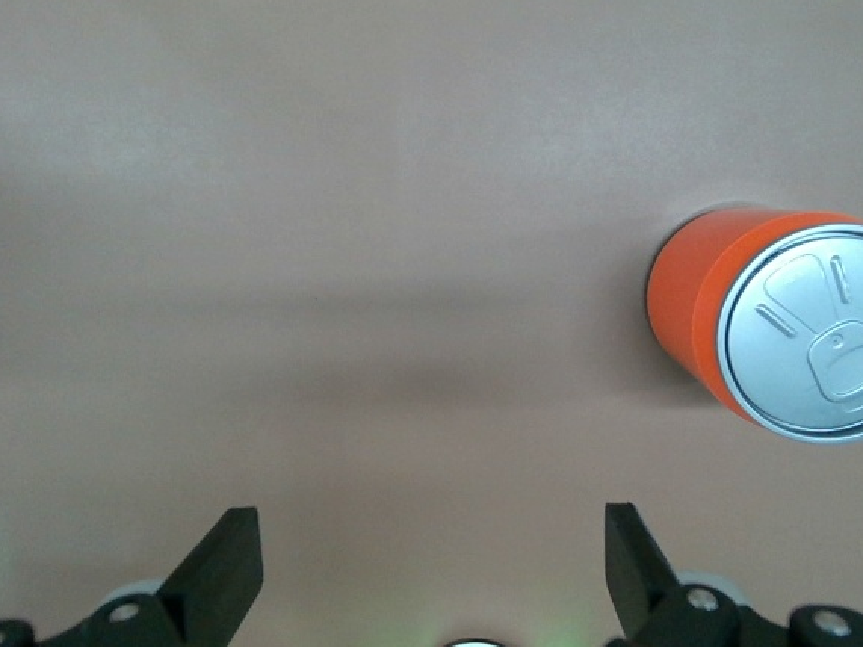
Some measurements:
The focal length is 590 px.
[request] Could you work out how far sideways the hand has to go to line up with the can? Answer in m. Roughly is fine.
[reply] Right: 0.26 m
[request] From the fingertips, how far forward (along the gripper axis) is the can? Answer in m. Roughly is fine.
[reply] 0.26 m
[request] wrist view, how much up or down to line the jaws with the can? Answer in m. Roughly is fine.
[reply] Up: 0.02 m
